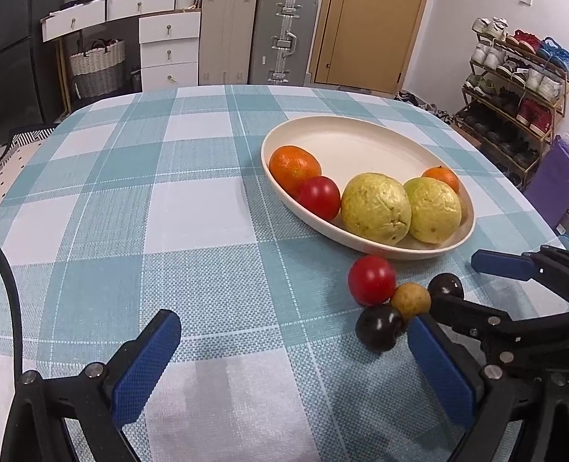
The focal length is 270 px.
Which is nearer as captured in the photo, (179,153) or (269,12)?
(179,153)

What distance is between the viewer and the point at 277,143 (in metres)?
0.28

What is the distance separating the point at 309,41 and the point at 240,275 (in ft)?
6.10

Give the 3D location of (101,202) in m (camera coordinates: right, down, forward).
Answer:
(-0.179, -0.029, 0.222)

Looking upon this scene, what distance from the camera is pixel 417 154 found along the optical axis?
0.32 meters

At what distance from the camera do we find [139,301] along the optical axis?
0.16 metres

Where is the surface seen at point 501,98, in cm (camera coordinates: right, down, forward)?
(149.4, -93.4, 127.0)

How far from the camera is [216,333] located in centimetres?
15.8

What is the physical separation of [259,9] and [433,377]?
1.89 meters

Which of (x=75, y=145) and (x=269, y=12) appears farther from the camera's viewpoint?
(x=269, y=12)

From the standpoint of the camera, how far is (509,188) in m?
0.37

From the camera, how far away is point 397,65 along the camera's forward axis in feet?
7.37

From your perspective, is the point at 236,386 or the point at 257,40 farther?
the point at 257,40

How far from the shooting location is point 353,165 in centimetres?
30.2

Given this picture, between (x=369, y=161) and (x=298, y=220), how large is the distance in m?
0.14

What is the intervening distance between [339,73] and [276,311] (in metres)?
2.64

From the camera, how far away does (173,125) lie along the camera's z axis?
0.34 metres
